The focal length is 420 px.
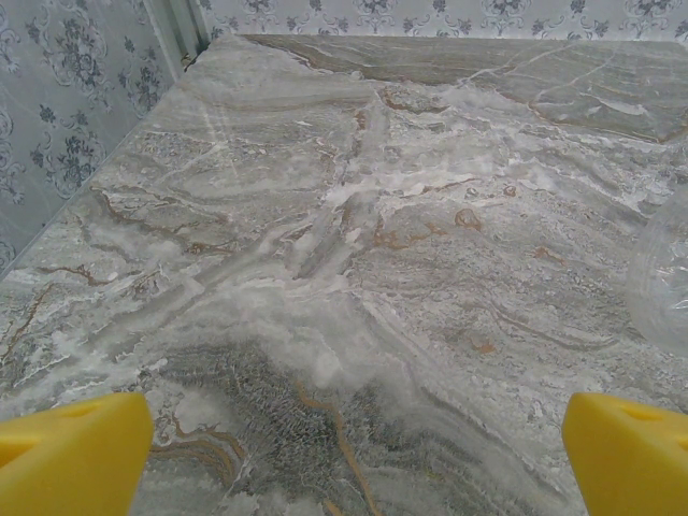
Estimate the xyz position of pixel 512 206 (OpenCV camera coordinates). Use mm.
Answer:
(88, -28, 227)

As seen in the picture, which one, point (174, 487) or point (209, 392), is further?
point (209, 392)

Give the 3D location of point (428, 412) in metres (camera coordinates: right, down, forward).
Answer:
(0.030, 0.059, 0.160)

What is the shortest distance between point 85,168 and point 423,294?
301 millimetres

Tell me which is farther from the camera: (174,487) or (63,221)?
(63,221)

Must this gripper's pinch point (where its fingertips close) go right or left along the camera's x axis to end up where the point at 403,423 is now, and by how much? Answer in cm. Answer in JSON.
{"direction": "right", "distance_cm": 1.9}

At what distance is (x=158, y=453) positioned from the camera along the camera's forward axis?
0.517 ft

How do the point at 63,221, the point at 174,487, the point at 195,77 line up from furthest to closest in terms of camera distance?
the point at 195,77 > the point at 63,221 > the point at 174,487

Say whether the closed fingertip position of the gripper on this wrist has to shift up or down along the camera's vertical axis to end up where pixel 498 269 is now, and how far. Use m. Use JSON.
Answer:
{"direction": "up", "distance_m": 0.030}

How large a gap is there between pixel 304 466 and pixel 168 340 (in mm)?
84

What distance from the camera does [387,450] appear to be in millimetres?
152

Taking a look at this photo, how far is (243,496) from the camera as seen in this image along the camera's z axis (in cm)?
14.6

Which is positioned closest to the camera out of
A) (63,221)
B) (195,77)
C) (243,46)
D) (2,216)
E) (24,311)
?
(24,311)

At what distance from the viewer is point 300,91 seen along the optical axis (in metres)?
0.321

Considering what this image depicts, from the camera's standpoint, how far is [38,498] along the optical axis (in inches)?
2.49

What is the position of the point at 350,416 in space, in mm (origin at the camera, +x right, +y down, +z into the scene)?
(1, 61, 161)

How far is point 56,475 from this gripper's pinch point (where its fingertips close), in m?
0.055

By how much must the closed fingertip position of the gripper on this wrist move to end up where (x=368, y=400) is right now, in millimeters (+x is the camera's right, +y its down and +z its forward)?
(6, 21, 72)

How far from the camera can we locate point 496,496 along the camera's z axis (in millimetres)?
141

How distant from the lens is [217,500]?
0.479ft

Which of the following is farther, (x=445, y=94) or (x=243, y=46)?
(x=243, y=46)

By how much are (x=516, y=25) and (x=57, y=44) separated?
0.374 m

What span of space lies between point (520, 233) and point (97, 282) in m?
0.218

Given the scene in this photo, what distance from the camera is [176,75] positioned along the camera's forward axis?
0.440m

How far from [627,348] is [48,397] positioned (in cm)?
24.1

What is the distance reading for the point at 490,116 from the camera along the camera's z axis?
11.15 inches

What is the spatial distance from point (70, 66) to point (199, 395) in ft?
0.959
